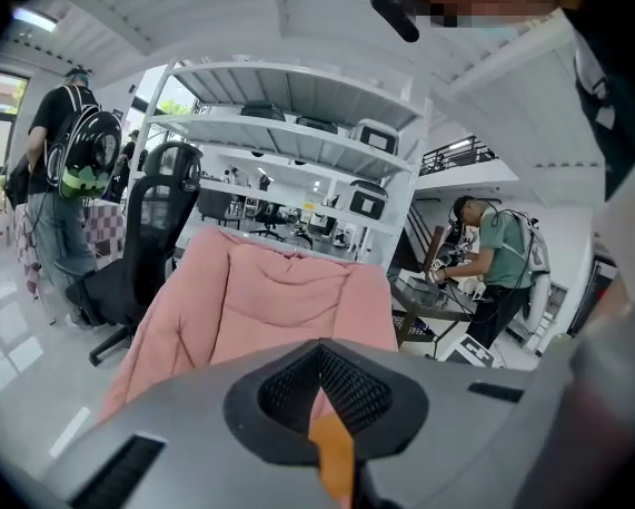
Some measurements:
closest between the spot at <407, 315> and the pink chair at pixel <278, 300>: The pink chair at pixel <278, 300>
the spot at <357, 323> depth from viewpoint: 18.2 inches
